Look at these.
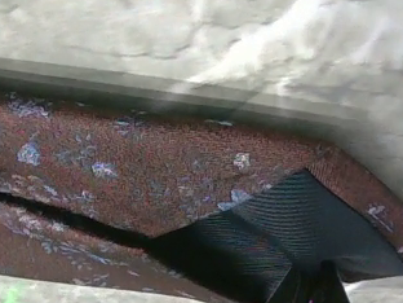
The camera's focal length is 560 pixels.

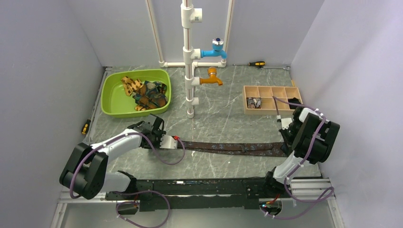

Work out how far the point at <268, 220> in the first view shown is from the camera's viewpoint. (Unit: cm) The depth is 12.0 cm.
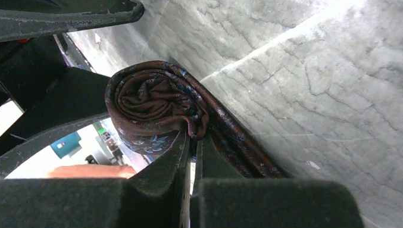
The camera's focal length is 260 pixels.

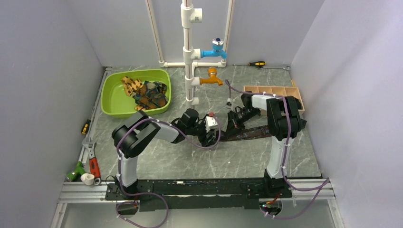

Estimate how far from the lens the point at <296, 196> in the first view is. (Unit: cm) Looks like 11.1 cm.
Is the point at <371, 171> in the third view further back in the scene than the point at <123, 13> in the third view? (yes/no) no
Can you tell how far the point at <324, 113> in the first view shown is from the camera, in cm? About 9.8 cm from the camera.
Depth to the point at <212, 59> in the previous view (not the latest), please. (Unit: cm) It's about 11.4 cm away.
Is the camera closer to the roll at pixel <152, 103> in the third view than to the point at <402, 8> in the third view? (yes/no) no
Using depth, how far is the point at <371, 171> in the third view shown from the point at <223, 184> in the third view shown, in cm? Straight line: 6.8 cm.
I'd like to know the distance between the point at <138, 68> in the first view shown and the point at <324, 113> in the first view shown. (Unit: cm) I'd say 3.2 cm.
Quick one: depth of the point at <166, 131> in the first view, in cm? About 10.5 cm from the camera.
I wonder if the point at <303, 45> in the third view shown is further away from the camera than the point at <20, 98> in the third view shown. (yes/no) no
